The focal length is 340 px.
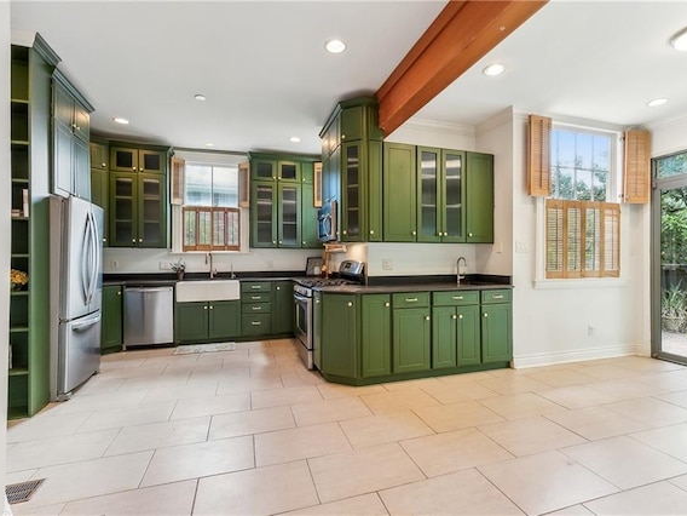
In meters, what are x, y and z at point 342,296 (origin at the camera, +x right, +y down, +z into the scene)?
(0.00, 0.37, 3.36)

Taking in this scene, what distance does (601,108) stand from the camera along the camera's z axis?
12.2ft

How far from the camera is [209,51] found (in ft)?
9.03

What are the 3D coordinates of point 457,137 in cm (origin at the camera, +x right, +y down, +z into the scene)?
(143, -150, 426)

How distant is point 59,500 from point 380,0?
130 inches

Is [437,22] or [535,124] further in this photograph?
[535,124]

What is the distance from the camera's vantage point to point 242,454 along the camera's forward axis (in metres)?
2.14

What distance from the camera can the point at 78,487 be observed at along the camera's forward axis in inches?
72.9

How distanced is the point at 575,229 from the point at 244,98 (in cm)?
400

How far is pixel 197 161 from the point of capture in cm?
542

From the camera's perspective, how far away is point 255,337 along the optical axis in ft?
16.7

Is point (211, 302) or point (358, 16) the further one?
point (211, 302)

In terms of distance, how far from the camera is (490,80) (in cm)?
313

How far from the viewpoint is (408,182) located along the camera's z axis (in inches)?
148

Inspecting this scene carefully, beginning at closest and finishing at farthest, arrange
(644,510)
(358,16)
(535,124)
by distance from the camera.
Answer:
(644,510) → (358,16) → (535,124)

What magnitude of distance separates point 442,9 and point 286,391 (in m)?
3.21

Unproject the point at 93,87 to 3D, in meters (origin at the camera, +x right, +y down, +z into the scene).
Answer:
(-2.40, -1.64, 3.38)

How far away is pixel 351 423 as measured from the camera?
8.29 feet

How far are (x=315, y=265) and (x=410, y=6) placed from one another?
155 inches

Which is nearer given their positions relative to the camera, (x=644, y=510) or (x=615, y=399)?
(x=644, y=510)

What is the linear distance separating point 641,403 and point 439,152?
2989 millimetres

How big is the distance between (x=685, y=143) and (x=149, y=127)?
20.9ft

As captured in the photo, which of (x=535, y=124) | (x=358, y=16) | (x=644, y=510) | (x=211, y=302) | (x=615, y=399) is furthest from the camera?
(x=211, y=302)
